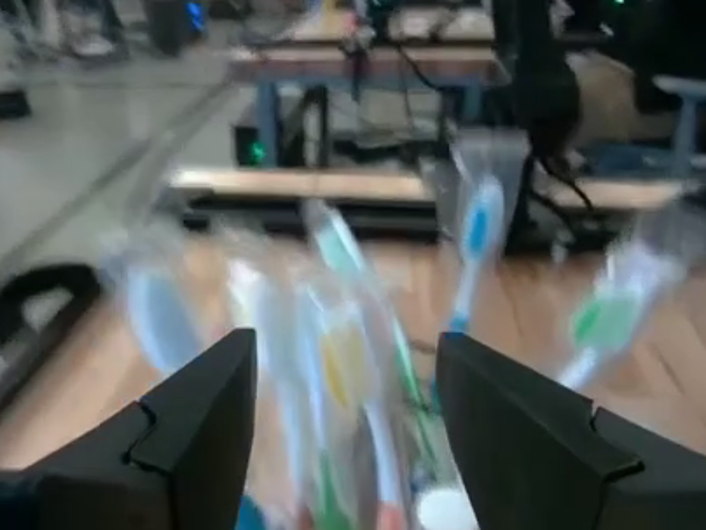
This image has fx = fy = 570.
**Question:** What distance is the spot at (497, 186) from the camera at?
**Answer:** 0.7 ft

**Question:** What distance is the spot at (14, 123) from the camera at?
**Answer:** 11.8 ft

**Question:** What distance is the spot at (138, 97) from the camera at?
**Answer:** 13.1 ft

**Question:** What distance is the spot at (74, 301) from the camera at?
**Answer:** 1.5 ft

**Question:** What distance is the spot at (432, 79) from the camera at?
**Answer:** 4.8 ft

**Question:** What distance is the spot at (42, 39) from the camera at?
**Answer:** 14.3 ft

**Question:** Compute the depth of the spot at (563, 291) in camera coordinates.
**Answer:** 1.7 ft

